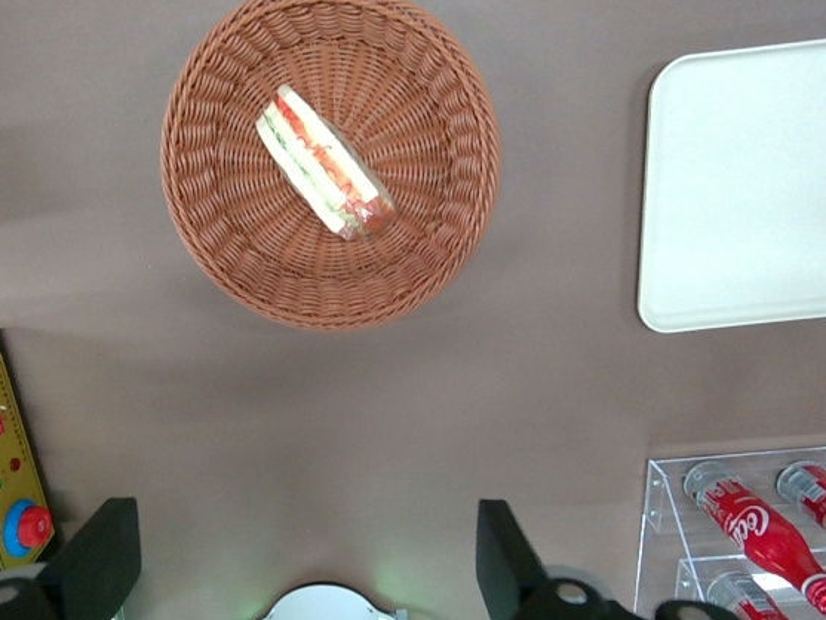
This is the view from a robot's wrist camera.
(1) Is the basket at (232, 242) more than 400 mm wide, edge to edge?
Solution: No.
(2) Looking at this photo, is the tray at (737, 196) or the sandwich at (322, 162) farther from where the picture was taken? Reply in plain English.
Solution: Measured from the camera, the farther of the tray at (737, 196) and the sandwich at (322, 162) is the tray.
(3) Looking at the picture, what's the actual width of the sandwich at (322, 162)? Reply in plain English.
Solution: The breadth of the sandwich at (322, 162) is about 53 mm.
